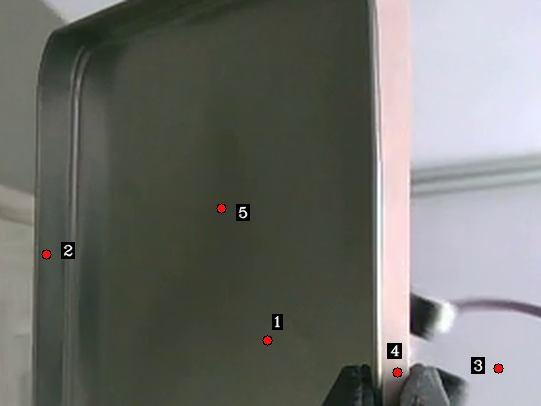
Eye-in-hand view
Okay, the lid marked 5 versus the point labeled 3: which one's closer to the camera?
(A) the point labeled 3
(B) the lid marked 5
(B) the lid marked 5
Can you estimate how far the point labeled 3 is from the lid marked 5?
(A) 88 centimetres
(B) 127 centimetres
(A) 88 centimetres
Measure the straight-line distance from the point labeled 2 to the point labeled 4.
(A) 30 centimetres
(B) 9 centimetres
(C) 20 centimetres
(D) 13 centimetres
(D) 13 centimetres
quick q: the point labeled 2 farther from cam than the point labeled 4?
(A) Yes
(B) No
(A) Yes
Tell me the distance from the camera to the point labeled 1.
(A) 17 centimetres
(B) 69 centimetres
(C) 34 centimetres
(A) 17 centimetres
